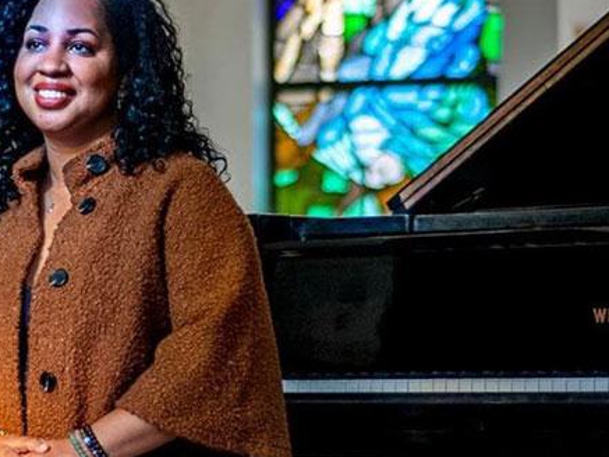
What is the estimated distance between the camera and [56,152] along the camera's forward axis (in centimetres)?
257

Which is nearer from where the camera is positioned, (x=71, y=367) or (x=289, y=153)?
(x=71, y=367)

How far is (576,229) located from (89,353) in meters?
1.42

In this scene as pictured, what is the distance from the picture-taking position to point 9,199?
2600 mm

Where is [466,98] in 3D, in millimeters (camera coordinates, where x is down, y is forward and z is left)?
(-697, 10404, -865)

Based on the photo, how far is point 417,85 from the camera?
1049 cm

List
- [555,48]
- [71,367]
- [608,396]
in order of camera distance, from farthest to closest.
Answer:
[555,48] > [608,396] > [71,367]

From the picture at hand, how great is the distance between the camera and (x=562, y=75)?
150 inches

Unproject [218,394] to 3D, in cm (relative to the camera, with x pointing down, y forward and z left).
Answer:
(20, 239, 11)

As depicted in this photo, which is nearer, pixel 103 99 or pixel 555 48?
pixel 103 99

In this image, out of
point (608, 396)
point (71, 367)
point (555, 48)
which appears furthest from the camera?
point (555, 48)

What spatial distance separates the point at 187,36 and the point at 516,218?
22.7 feet

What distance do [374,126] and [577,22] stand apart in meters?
2.41

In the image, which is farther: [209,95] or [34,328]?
[209,95]

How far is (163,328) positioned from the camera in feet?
8.01

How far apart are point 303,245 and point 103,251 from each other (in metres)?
1.39

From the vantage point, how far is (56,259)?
2441mm

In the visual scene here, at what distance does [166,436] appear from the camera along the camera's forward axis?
2.36 meters

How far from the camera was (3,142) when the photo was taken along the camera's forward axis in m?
2.64

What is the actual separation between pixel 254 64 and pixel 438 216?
6.68 metres

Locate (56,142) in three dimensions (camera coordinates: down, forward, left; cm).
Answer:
(-11, 256, 33)

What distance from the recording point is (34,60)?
2.52m

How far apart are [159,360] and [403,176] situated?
805cm
